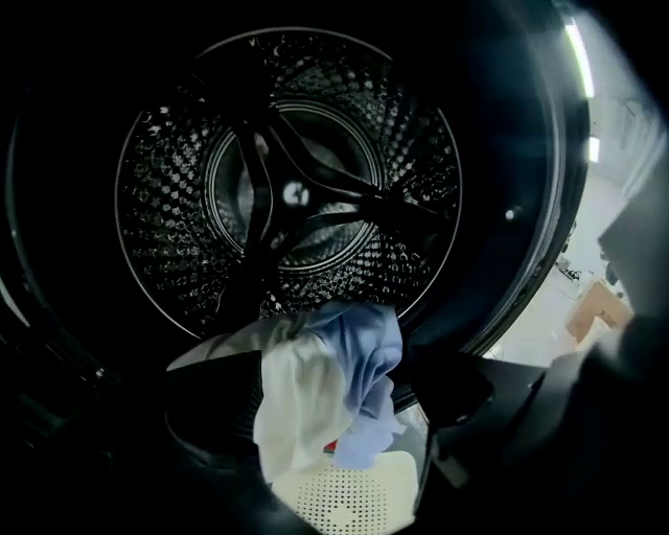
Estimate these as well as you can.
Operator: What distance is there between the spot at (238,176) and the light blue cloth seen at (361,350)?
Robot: 47.9 cm
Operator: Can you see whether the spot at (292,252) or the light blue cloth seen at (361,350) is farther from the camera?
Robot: the spot at (292,252)
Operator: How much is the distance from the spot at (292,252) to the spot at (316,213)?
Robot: 14.6 cm
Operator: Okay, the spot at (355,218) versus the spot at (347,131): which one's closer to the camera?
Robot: the spot at (347,131)
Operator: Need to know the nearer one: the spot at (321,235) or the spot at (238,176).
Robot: the spot at (238,176)
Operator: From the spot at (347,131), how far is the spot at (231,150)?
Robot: 30.7 cm
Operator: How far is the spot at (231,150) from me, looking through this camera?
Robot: 30.6 cm
